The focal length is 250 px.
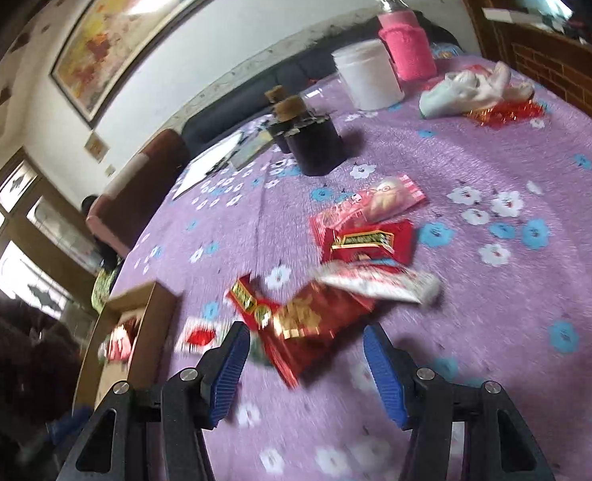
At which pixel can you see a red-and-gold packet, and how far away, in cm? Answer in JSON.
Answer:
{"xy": [310, 327], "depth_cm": 13.5}

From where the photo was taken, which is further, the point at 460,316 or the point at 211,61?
the point at 211,61

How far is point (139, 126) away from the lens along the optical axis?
1.642 metres

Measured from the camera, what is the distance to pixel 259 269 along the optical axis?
0.223m

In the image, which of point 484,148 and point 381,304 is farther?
point 484,148

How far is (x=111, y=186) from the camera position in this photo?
1.152 m

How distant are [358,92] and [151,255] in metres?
0.442

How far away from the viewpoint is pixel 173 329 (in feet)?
0.769

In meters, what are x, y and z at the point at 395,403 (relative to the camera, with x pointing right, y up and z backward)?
(0.033, -0.054, -0.064)

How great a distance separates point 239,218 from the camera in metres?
0.298

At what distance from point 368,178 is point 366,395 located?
0.185m

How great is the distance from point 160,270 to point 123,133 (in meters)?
2.187

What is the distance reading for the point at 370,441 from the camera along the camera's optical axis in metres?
0.093

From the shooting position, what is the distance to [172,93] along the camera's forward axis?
1449 millimetres

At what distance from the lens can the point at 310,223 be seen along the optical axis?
0.225m

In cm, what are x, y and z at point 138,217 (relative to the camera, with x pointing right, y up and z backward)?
(-95.4, 16.1, -126.4)

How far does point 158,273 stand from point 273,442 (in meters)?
0.305

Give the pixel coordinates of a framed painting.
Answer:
[111, 40]
